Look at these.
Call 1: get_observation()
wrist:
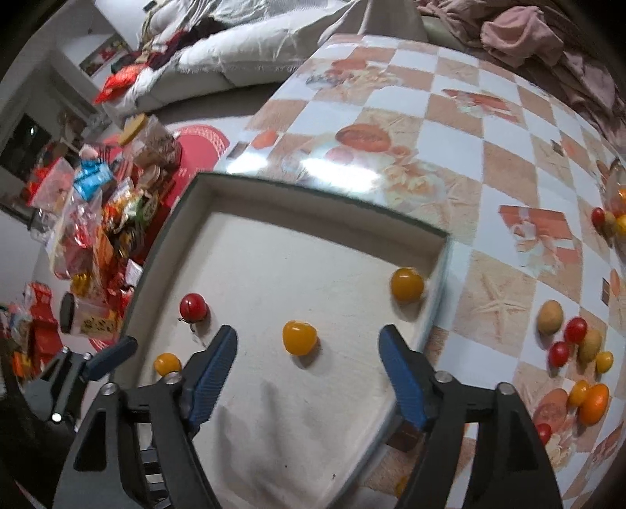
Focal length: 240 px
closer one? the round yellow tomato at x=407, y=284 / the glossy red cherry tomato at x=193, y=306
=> round yellow tomato
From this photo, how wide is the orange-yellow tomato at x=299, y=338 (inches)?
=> 0.9
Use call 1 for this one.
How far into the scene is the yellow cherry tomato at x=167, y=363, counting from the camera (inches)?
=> 6.1
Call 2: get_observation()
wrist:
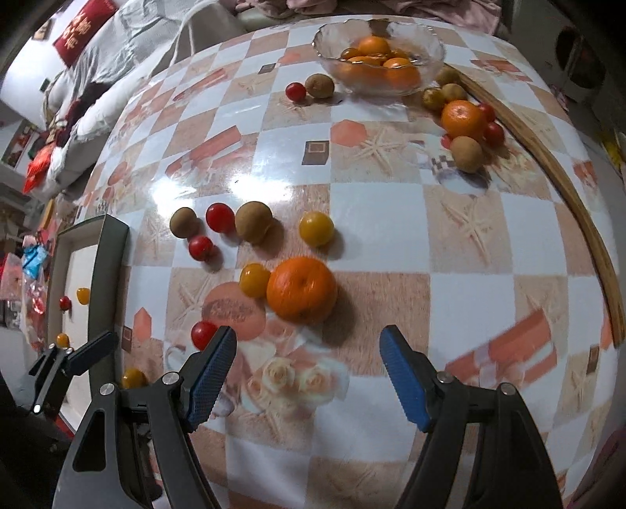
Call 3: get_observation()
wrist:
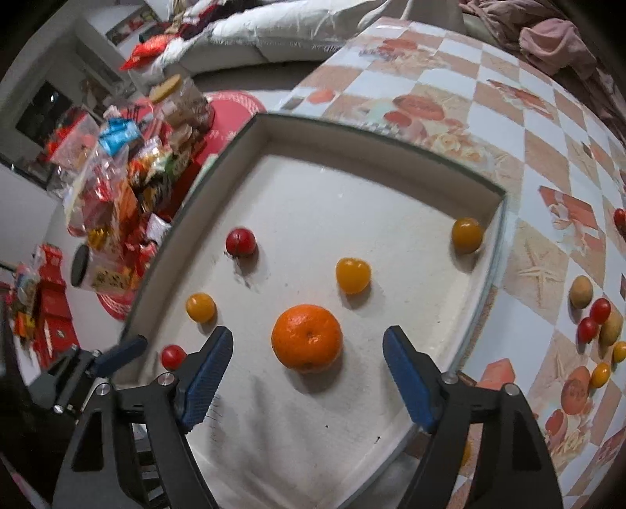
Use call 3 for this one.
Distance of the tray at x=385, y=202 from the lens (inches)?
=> 6.3
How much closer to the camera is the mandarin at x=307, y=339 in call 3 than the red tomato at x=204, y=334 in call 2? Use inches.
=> 1.1
